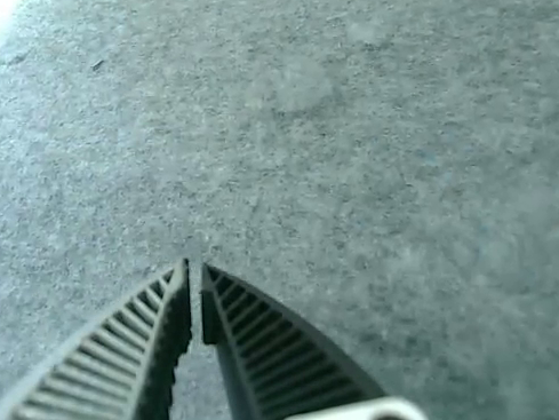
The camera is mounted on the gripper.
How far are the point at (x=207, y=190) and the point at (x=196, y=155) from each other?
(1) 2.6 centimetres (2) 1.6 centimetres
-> (1)
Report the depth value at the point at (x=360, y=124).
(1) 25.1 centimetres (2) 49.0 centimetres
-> (1)
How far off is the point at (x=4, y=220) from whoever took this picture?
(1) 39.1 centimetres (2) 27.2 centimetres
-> (2)
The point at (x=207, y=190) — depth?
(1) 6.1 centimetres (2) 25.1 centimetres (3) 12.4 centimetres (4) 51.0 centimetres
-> (2)
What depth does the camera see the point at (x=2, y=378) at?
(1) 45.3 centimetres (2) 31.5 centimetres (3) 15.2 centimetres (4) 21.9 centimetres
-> (4)
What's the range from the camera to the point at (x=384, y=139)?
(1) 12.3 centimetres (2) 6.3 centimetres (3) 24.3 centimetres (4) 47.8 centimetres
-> (3)
